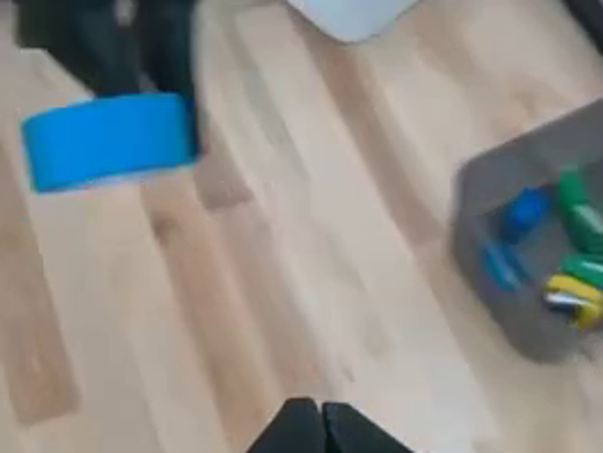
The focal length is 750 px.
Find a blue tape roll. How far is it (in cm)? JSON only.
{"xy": [108, 138], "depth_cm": 24.8}
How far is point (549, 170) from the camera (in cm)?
55.4
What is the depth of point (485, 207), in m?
0.552
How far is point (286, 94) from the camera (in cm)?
62.2
